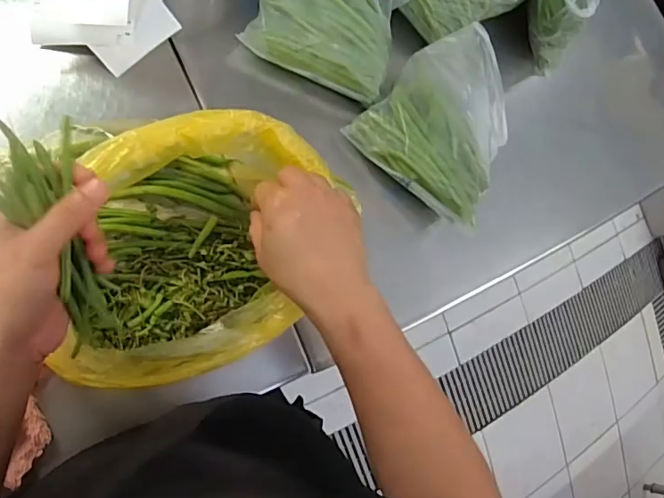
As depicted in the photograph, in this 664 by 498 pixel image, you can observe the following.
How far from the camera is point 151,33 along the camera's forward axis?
0.434 m

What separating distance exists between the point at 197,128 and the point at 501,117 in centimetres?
30.7

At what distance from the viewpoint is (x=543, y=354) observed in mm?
1722

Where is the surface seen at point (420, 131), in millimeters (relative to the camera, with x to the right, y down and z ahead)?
(81, -104, 479)

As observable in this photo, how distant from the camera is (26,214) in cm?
25.5

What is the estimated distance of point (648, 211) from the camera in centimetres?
213.9

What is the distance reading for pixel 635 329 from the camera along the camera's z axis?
6.329 ft

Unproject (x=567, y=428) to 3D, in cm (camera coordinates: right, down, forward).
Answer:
(82.5, 57.1, 166.7)

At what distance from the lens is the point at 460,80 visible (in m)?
0.511

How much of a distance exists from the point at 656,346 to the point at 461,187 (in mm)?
1996

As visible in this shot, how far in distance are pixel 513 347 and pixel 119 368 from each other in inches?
60.42

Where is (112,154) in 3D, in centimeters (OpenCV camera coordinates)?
(-14.4, -6.6, 34.4)

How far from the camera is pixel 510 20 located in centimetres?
60.7

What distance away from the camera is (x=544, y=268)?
68.97 inches

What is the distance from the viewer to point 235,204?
1.428 feet

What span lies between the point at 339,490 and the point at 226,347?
0.154 m

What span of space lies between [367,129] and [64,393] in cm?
33.6
